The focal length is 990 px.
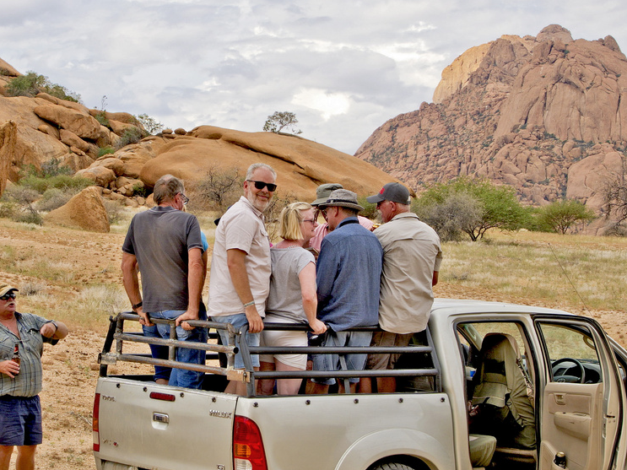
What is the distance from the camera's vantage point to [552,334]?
694 inches

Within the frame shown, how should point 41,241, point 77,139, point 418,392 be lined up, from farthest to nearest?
point 77,139, point 41,241, point 418,392

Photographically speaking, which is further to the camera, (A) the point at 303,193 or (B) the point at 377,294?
(A) the point at 303,193

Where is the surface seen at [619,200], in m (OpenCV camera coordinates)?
(16.05, -1.82, 54.70)

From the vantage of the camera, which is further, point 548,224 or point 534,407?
point 548,224

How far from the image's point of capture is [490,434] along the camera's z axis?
711cm

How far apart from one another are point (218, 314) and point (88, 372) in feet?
23.0

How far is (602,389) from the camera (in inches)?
260

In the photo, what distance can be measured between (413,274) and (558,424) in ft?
4.59

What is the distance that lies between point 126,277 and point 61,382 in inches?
215

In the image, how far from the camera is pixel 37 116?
222 feet

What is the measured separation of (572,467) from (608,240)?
57.8m

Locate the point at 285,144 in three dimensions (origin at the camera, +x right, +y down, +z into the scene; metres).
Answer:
(-1.75, -5.43, 60.01)

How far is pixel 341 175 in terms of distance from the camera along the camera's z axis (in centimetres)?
5914

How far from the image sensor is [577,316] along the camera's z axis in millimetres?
7215

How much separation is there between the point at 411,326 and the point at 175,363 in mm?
1539

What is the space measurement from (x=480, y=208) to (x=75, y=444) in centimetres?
4365

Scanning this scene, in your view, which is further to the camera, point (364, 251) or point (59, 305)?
point (59, 305)

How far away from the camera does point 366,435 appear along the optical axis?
5906 mm

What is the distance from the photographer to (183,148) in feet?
192

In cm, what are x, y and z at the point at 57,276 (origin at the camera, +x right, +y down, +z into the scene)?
(-594, 96, 2254)

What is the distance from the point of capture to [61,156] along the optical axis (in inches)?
2478

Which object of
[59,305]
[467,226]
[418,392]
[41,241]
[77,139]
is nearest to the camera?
[418,392]
